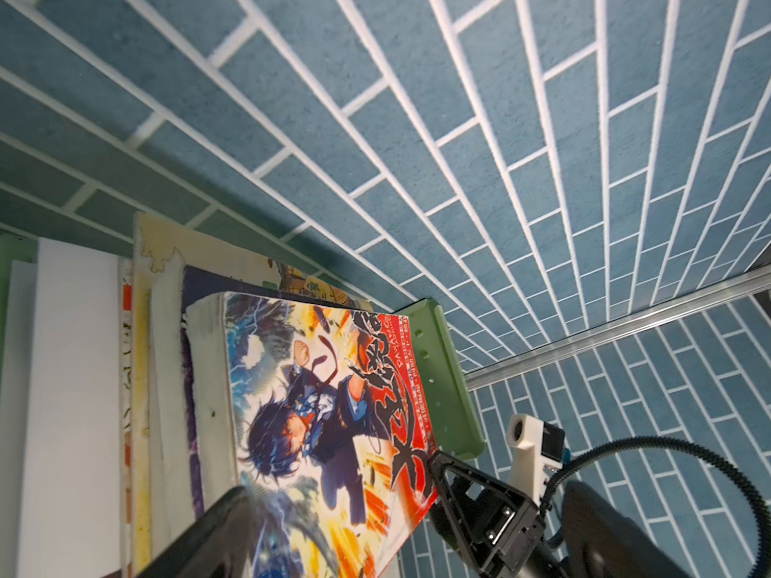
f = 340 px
Query: Along the gripper's pointing direction, would the yellow book located at (158, 234) lie beyond a 60 millimeters advance? (yes/no)
Result: yes
Query: Give me the in-plane correction for aiming the gripper at the yellow book located at (158, 234). Roughly is fine. Use a full sentence.
Result: Relative to where the gripper currently aims, the yellow book located at (158, 234) lies 137 millimeters left and 30 millimeters up.
